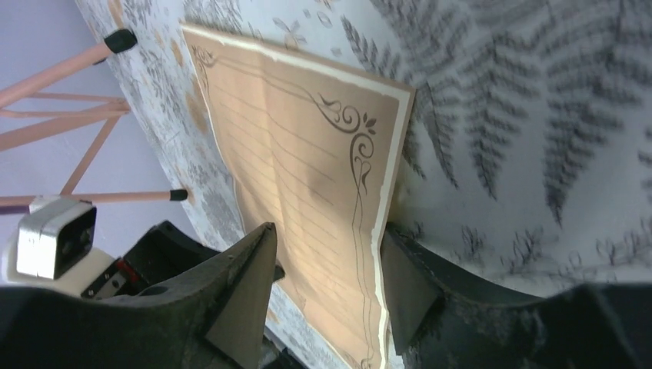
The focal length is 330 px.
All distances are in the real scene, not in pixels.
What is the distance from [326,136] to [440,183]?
5.6cm

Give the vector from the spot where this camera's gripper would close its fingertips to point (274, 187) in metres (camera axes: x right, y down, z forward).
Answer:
(-0.034, -0.019, 0.067)

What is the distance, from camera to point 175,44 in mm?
257

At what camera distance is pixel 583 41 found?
0.221 feet

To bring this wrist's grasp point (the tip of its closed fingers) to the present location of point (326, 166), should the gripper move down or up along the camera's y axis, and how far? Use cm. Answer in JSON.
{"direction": "up", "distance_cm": 2.9}

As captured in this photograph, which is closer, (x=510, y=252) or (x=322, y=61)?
(x=510, y=252)

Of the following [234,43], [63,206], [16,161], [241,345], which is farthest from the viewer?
[16,161]

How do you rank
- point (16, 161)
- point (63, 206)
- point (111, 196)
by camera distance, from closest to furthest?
point (63, 206) < point (111, 196) < point (16, 161)

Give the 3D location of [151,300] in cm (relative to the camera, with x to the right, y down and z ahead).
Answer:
(-3.3, 2.1, 6.1)

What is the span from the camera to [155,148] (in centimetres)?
58.9

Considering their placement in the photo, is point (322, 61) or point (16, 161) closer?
point (322, 61)

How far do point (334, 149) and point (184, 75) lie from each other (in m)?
0.192

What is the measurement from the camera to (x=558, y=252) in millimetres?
92

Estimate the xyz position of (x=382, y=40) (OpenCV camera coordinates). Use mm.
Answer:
(17, -47, 106)

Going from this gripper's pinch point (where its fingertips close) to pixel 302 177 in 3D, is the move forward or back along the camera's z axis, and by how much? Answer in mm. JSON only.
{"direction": "forward", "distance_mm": 28}

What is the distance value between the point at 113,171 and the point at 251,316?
0.688m

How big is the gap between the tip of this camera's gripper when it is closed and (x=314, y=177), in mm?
31

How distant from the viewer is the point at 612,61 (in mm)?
65

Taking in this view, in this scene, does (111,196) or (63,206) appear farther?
(111,196)

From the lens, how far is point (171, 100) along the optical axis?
0.343 m

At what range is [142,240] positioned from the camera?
0.925ft

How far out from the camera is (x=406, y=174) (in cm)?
12.6

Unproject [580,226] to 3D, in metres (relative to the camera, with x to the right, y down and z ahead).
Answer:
(0.065, 0.010, 0.084)

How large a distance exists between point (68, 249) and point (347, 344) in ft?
0.686

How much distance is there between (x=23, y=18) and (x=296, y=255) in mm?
653

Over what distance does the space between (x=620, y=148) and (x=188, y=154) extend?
1.309ft

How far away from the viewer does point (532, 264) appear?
0.330 feet
